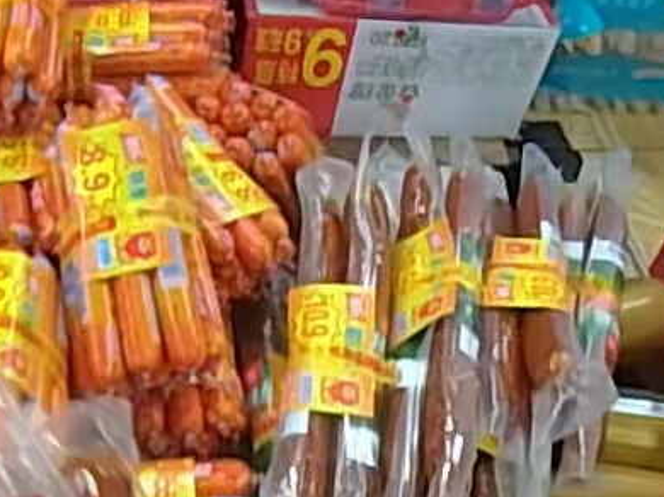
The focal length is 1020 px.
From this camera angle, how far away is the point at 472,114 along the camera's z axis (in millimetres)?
888

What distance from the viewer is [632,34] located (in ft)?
3.02

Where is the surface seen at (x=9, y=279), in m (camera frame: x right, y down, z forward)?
(-0.166, 0.016, 0.513)

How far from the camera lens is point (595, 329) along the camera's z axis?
675 millimetres

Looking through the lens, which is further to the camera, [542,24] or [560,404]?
[542,24]

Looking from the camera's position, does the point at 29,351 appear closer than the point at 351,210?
Yes

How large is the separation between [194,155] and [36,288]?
5.60 inches

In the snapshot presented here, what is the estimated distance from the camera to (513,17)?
83.1 cm

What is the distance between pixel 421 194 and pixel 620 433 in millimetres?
195

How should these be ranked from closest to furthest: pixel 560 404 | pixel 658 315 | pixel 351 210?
pixel 560 404
pixel 351 210
pixel 658 315

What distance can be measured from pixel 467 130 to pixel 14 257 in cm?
47.7

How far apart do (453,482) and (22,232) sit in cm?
27.9

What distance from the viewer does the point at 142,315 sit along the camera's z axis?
532 millimetres

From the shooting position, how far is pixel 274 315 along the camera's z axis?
0.64 metres

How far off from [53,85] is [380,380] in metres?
0.26

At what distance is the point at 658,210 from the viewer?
0.91 meters

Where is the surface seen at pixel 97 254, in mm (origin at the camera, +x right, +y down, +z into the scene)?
(-126, 3, 541)

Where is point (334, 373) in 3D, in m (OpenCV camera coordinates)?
(0.001, 0.069, 0.566)

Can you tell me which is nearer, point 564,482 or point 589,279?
point 564,482

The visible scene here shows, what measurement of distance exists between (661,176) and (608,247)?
0.839 ft

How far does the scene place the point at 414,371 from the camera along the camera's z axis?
581 mm

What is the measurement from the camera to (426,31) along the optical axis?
2.666 feet

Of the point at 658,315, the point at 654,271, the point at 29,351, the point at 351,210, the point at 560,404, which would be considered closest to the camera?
the point at 29,351
